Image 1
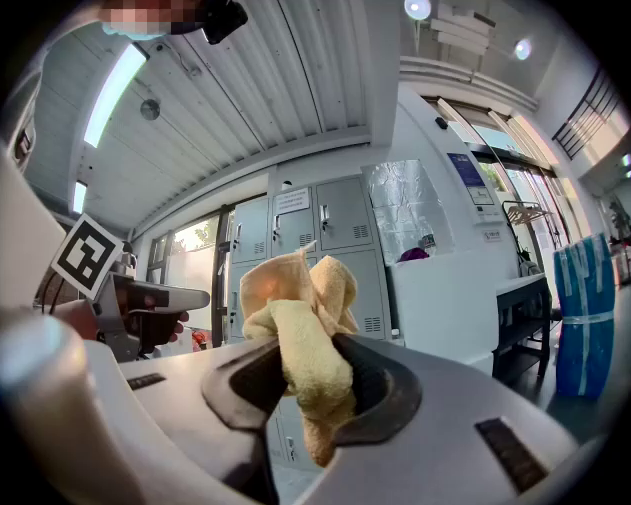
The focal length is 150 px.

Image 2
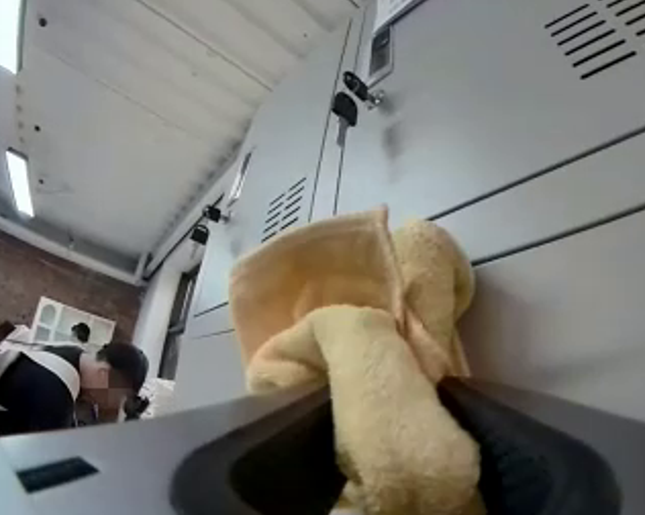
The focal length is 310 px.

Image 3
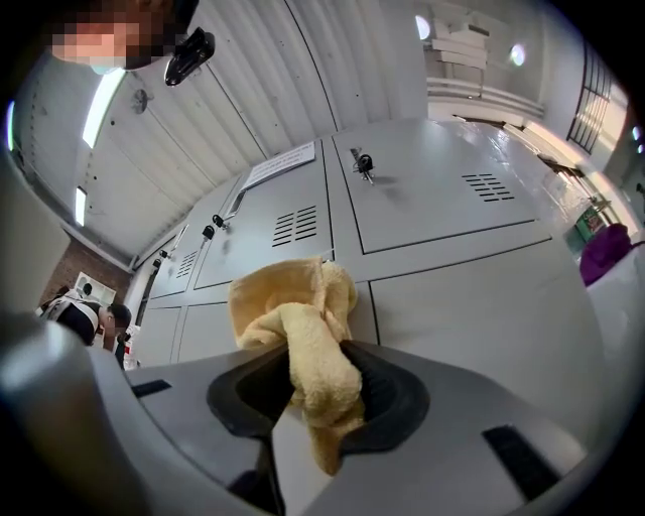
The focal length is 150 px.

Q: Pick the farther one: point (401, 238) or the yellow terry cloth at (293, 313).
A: Point (401, 238).
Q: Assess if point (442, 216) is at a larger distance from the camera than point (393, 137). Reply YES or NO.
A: NO.
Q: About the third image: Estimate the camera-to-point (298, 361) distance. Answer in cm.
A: 7.5 cm.
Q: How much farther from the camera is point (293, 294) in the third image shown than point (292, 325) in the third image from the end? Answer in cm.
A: 2.7 cm.
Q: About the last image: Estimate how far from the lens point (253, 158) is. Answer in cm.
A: 128.3 cm.
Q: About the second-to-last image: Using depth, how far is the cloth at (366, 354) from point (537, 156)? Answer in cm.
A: 10.7 cm.
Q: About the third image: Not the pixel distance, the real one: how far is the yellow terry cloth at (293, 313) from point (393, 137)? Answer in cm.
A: 39.8 cm.
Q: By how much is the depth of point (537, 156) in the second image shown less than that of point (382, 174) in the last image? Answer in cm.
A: 10.2 cm.
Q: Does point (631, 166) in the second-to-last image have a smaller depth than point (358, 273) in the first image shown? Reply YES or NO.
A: YES.
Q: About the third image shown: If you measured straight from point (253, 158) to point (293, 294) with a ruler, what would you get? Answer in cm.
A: 171.9 cm.
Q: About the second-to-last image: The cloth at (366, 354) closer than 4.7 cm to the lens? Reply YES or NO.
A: NO.
